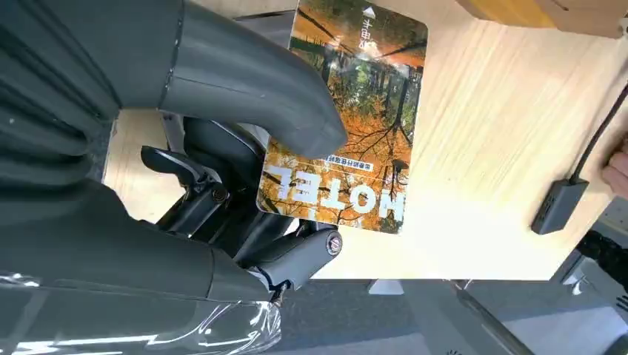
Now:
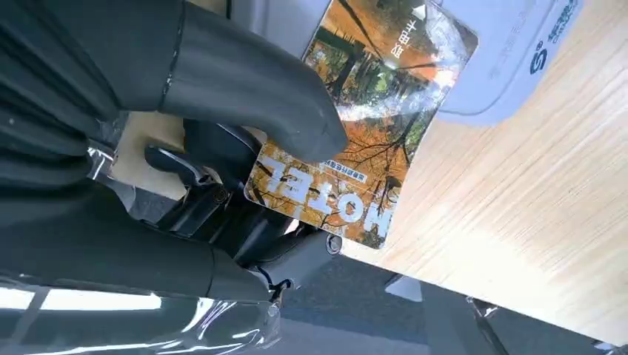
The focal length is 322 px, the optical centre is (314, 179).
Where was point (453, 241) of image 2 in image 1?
[378, 242]
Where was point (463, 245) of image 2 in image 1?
[387, 243]
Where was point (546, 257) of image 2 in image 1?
[459, 231]
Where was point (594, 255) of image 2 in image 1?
[495, 218]
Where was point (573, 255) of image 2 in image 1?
[479, 223]
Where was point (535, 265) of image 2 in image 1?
[453, 240]
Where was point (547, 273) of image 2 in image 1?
[466, 243]
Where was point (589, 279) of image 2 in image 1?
[501, 237]
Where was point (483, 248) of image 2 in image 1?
[404, 240]
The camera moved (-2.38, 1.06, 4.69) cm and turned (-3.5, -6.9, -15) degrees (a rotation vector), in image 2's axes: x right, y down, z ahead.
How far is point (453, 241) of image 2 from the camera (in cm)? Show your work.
Same point in image 1: (378, 242)
Lens distortion: small
Without the rotation = (378, 242) rotated by (3.5, 6.9, 15) degrees = (402, 243)
Shift in x = 402 - 453 = -51 px
Pixels from centre = 402 - 314 = 88 px
Depth = (focal length * move right - pixels from centre * move ahead) / shift = (322 * (-2.38) - 88 * 4.69) / (-51) = (-766.36 - 412.72) / (-51) = -1179.08 / (-51) = 23.1 cm
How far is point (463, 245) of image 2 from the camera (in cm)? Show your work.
Same point in image 1: (387, 243)
Lens distortion: small
Without the rotation = (387, 243) rotated by (3.5, 6.9, 15) degrees = (410, 247)
Shift in x = 410 - 463 = -53 px
Pixels from centre = 410 - 314 = 96 px
Depth = (focal length * move right - pixels from centre * move ahead) / shift = (322 * (-2.38) - 96 * 4.69) / (-53) = (-766.36 - 450.24) / (-53) = -1216.6 / (-53) = 23.0 cm
